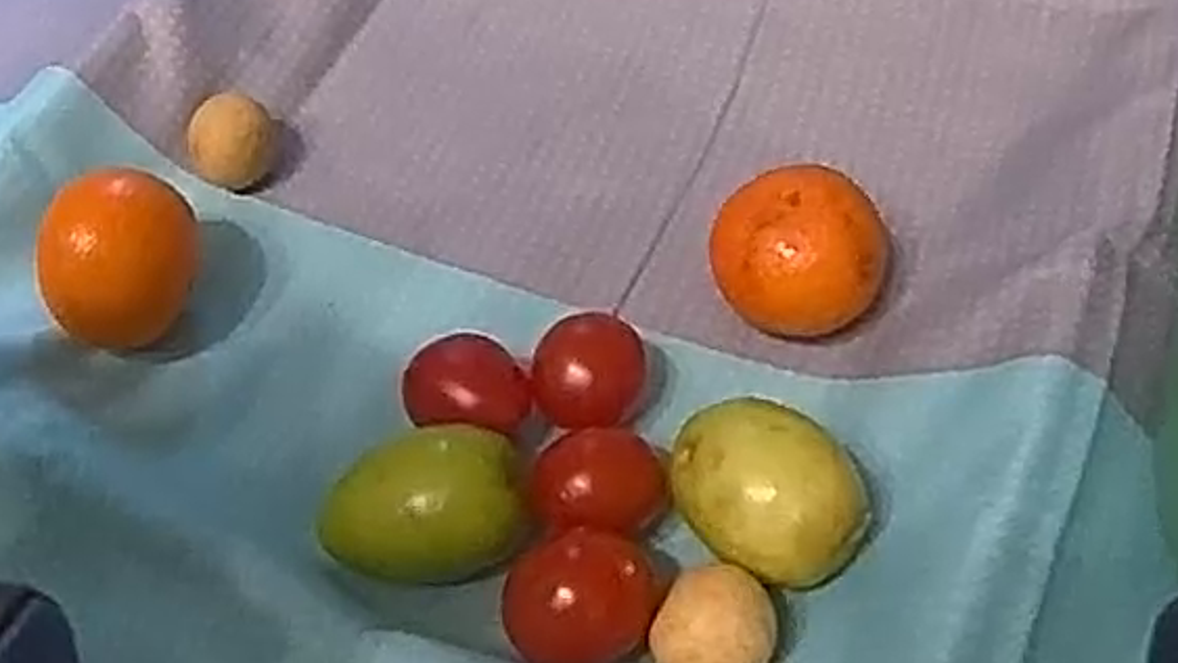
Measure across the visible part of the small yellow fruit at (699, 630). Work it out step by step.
Actual size ≈ 2.6 cm
Edge pixels: (649, 630), (779, 630)
Size in pixels = 779 − 649 = 130 px
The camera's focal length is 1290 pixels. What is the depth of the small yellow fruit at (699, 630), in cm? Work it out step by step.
Depth = focal length × actual size / size in pixels = 1290 × 2.6 / 130 = 25.8 cm
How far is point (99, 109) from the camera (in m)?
0.347
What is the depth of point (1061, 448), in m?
0.259
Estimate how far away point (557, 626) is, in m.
0.244
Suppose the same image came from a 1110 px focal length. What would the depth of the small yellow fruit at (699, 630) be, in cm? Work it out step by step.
Depth = focal length × actual size / size in pixels = 1110 × 2.6 / 130 = 22.2 cm
